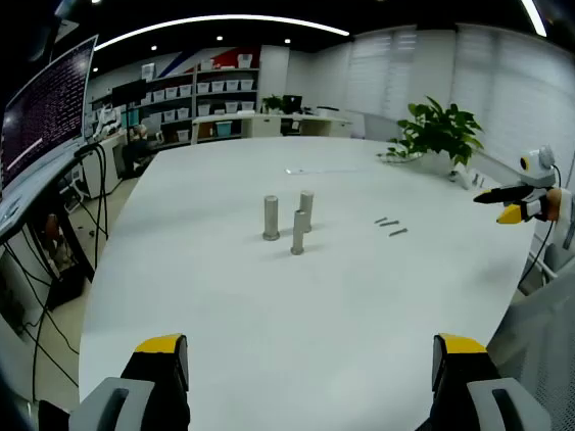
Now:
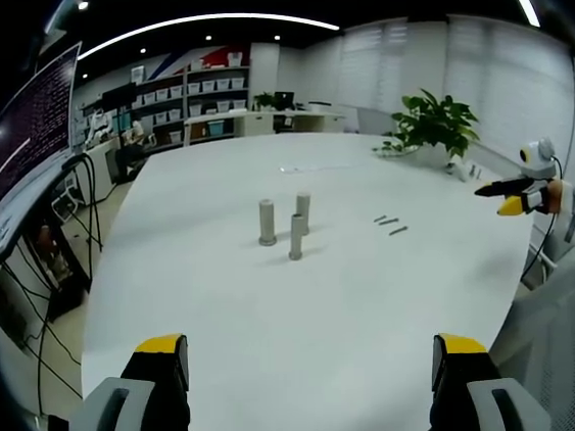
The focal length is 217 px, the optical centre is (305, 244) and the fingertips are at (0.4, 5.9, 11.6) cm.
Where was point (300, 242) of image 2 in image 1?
[302, 238]
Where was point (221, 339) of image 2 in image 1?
[221, 330]
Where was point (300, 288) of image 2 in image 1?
[301, 282]
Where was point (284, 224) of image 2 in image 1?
[287, 221]
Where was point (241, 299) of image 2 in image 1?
[243, 291]
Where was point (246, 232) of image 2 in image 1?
[250, 227]
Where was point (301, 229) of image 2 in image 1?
[304, 226]
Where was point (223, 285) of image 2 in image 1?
[225, 276]
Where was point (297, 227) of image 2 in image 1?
[300, 223]
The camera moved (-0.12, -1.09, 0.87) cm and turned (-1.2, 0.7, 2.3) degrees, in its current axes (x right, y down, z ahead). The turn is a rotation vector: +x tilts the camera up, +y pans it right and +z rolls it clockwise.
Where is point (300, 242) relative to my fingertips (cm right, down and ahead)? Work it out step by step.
Same point in image 1: (302, 238)
Lens distortion: small
Without the rotation = (302, 238) rotated by (1.2, -0.7, -2.3) degrees = (299, 234)
Shift in y = 234 - 242 = -8 px, too small to triangulate
Depth by eye: about 28.3 cm
Right of the camera = (x - centre x) * depth / focal length = (300 - 305) * 28.3 / 217 = -0.7 cm
Down from the camera = (y - centre y) * depth / focal length = (242 - 244) * 28.3 / 217 = -0.3 cm
Offset = (right, down, depth) - fingertips = (-0.7, -0.3, 28.3) - (0.4, 5.9, 11.6) = (-1.1, -6.2, 16.7) cm
Between the fingers? no
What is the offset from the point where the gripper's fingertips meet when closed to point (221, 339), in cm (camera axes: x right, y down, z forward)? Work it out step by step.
Same point in image 1: (221, 330)
Lens distortion: too large to triangulate
Depth by eye: about 18.9 cm
Right of the camera: about -8.4 cm
Down from the camera: about 9.4 cm
Offset = (right, down, depth) - fingertips = (-8.4, 9.4, 18.9) - (0.4, 5.9, 11.6) = (-8.8, 3.5, 7.3) cm
Between the fingers? no
